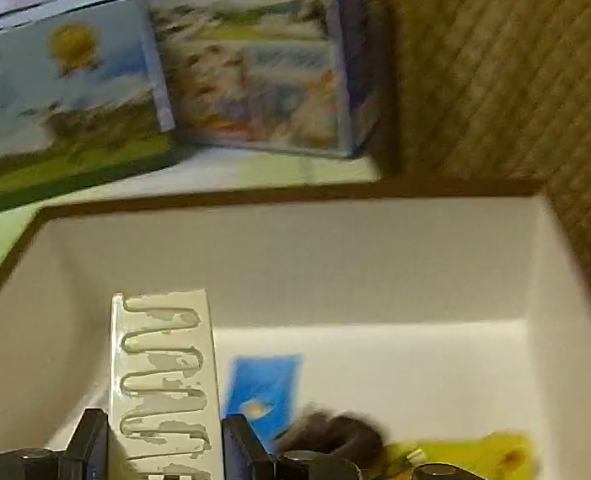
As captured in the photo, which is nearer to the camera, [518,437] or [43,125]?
[518,437]

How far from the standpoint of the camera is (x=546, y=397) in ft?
1.212

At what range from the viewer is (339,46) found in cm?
58.3

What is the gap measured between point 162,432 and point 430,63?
2.156ft

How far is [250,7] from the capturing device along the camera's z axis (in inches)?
23.30

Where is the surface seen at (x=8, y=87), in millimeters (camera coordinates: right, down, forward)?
(-282, -158, 574)

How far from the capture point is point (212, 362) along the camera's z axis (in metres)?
0.142

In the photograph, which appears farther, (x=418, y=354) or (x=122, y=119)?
(x=122, y=119)

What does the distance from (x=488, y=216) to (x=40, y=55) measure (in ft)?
1.453

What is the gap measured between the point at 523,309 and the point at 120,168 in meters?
0.441

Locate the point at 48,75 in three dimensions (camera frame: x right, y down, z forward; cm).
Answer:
(-24.0, -16.9, 58.3)

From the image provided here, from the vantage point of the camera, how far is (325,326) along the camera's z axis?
0.451m

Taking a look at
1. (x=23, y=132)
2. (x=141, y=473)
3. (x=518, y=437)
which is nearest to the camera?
(x=141, y=473)

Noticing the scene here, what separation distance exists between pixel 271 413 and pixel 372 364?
8.0 centimetres

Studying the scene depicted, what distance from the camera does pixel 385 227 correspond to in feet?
1.317

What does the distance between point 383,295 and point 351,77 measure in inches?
10.54

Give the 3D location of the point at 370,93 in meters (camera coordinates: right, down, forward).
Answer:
(0.084, -0.157, 0.666)

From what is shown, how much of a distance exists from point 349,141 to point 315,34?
115 mm

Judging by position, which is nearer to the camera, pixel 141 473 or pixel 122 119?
pixel 141 473

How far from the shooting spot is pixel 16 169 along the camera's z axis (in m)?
0.625

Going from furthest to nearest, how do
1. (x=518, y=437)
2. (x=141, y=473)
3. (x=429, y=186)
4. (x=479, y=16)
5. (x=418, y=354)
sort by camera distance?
(x=479, y=16)
(x=418, y=354)
(x=429, y=186)
(x=518, y=437)
(x=141, y=473)

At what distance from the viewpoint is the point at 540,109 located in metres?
0.756

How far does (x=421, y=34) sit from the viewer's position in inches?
26.96
